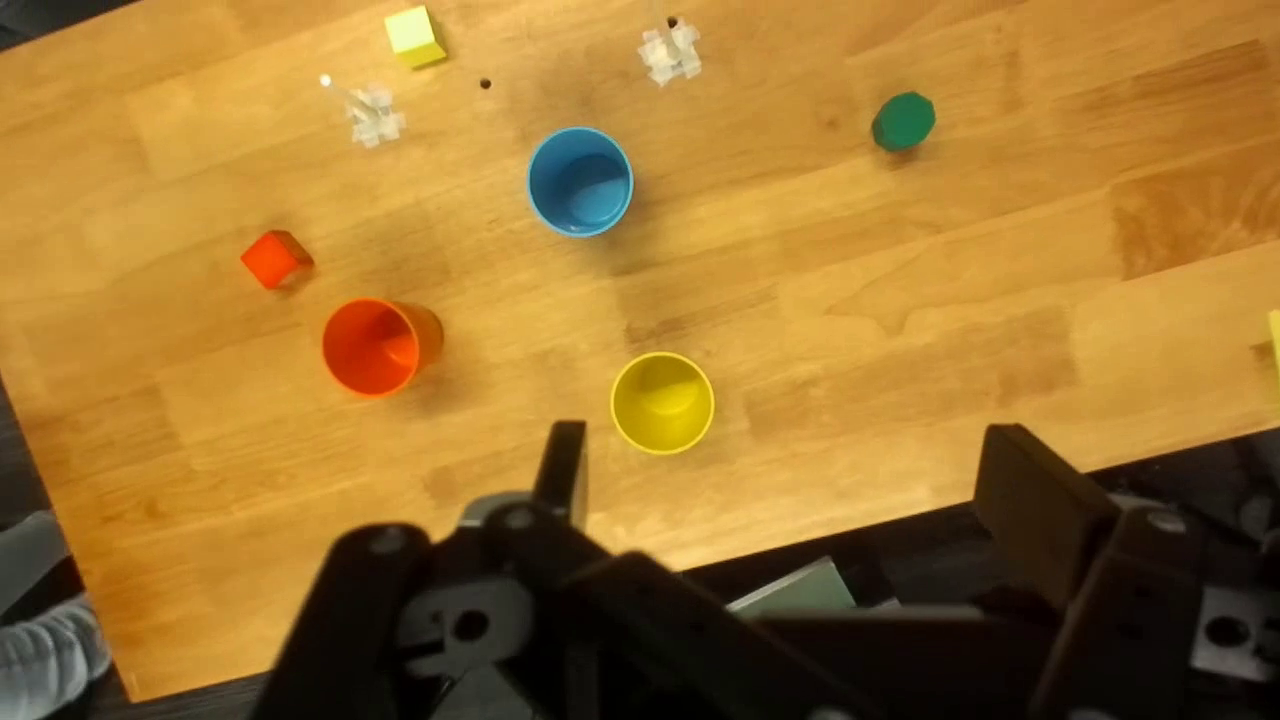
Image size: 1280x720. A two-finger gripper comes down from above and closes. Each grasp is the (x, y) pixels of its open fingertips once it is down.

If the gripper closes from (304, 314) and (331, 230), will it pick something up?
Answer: No

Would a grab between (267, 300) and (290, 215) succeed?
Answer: Yes

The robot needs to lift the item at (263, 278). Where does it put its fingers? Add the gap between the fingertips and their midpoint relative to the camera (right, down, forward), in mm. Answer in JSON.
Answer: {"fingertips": [[250, 291], [316, 224]], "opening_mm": 86, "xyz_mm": [-309, -91, 633]}

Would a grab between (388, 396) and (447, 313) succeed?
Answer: No

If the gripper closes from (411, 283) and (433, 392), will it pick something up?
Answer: Yes

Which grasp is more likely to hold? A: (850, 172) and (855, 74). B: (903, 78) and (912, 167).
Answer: B

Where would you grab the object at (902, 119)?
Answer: [[879, 92], [915, 158]]

